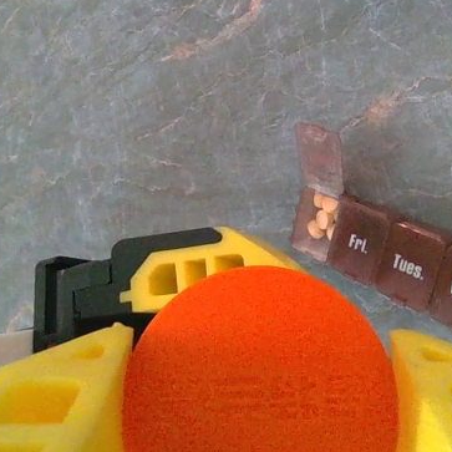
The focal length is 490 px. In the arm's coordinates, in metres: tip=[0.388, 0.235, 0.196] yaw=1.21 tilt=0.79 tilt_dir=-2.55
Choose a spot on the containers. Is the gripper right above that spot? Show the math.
Containers: pixel (405, 263)
Going straight down, the gripper lands at: (268, 354)
Gap right in the image ≈ -0.040 m, ignoring height (the point only appears right of the landing spot because of the viewpoint)
Gap up in the image ≈ -0.014 m, ignoring height (the point only appears above the landing spot because of the viewpoint)
Image right, in the arm's axes = (cos(yaw), sin(yaw)) = (cos(1.21), sin(1.21)) = (0.353, 0.936)
Image up, in the arm's axes = (-sin(yaw), cos(yaw)) = (-0.936, 0.353)
Move = gap right × image right + gap up × image up = -0.040 × (0.353, 0.936) + (-0.014) × (-0.936, 0.353) = (-0.001, -0.042) m
Goal = tip + move = (0.388, 0.235) + (-0.001, -0.042) = (0.387, 0.193) m
Distance to move = √((-0.001)² + (-0.042)²) = 0.042 m
Lined up (within 0.02 m)? 0.042 ≥ 0.02, so no
